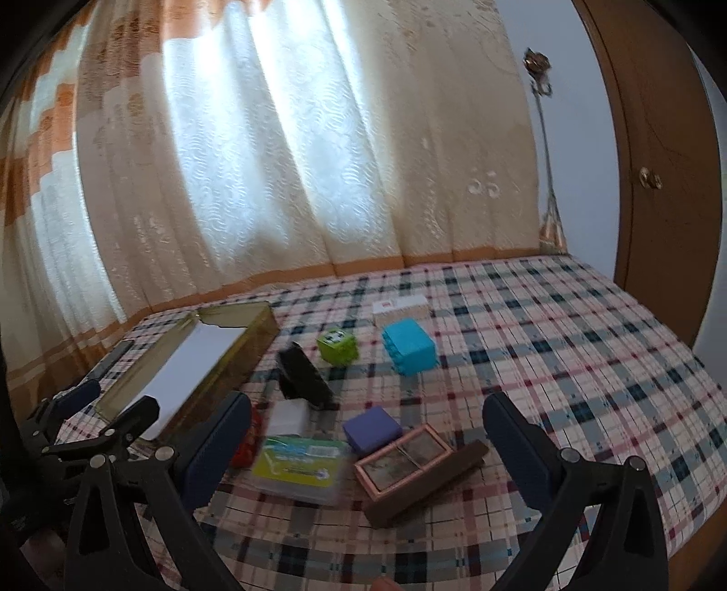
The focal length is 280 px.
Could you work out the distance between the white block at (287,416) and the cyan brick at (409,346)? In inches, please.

5.7 in

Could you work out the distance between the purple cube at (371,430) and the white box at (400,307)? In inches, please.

7.8 in

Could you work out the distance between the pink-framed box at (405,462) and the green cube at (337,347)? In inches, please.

6.4 in

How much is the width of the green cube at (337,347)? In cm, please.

5.1 cm

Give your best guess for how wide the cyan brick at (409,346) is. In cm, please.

4.9 cm

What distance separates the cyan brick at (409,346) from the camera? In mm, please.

296 mm

